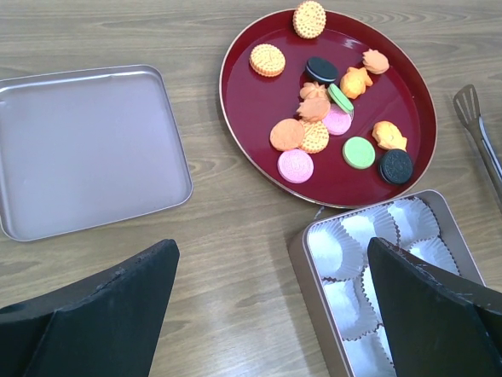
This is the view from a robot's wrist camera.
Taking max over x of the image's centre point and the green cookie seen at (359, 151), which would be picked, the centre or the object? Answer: The object.
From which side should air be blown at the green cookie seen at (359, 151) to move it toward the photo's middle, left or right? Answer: Right.
